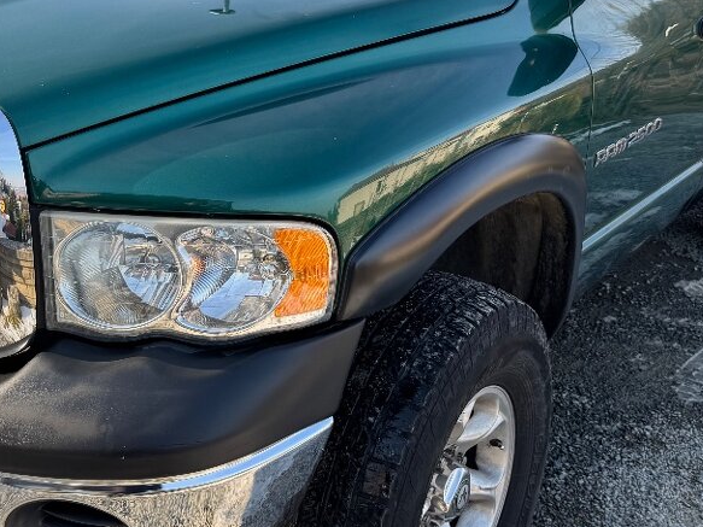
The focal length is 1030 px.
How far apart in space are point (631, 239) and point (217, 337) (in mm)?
1908

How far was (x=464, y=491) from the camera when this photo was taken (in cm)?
214

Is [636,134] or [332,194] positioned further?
[636,134]

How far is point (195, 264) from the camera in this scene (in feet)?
4.98

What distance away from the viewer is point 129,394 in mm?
1449

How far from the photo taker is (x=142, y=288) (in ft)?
4.94

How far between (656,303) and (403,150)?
9.67ft

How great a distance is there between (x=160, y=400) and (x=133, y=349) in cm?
11

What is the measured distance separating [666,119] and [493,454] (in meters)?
1.26

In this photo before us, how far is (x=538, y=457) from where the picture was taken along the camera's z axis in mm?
2297

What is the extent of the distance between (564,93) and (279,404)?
3.67 feet

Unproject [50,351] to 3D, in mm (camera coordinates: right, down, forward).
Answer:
(-443, 129, 1505)

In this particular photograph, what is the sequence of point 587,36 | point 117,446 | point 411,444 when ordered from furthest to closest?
point 587,36
point 411,444
point 117,446

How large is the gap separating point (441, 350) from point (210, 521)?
0.50 m

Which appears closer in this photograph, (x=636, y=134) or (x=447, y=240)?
(x=447, y=240)

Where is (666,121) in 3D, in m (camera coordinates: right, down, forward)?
(0.89, -0.41, 2.96)

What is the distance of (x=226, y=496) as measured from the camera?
5.07 feet

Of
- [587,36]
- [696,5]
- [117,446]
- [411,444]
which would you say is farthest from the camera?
[696,5]

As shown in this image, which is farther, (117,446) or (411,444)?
(411,444)

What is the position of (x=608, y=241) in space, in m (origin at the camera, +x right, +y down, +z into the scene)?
(0.70, -0.06, 2.86)

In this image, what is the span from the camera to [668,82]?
289 cm

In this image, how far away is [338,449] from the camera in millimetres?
1751

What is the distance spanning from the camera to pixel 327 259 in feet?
5.27
